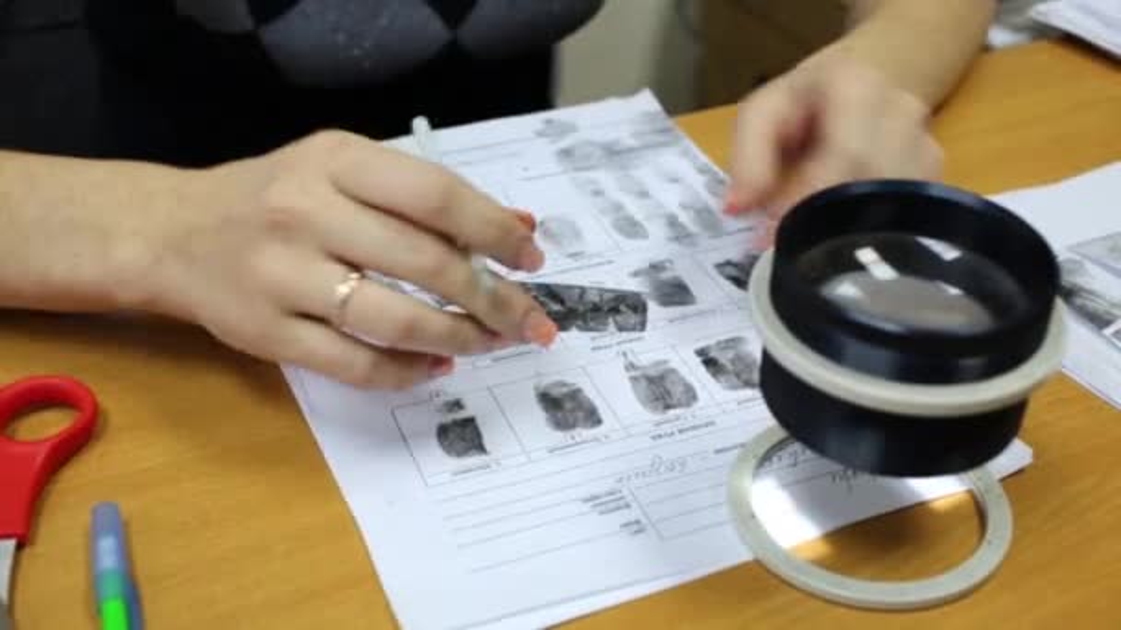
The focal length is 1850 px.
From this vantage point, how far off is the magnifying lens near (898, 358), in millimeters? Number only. 536
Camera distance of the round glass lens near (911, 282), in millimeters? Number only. 569
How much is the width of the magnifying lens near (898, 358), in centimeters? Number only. 8.7
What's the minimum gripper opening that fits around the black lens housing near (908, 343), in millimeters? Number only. 90
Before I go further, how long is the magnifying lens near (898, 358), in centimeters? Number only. 12.9
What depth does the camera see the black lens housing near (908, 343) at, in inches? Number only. 21.0
